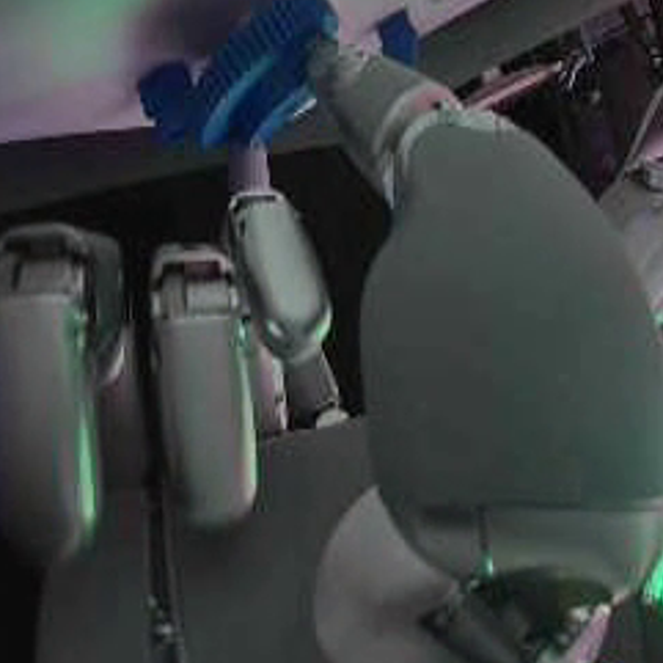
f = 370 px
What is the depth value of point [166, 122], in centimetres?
12.0 centimetres

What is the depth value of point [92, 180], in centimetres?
19.4 centimetres

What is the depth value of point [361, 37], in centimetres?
17.9 centimetres

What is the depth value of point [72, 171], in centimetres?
17.5 centimetres

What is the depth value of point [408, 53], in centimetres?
16.7 centimetres

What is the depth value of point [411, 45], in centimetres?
16.6 centimetres

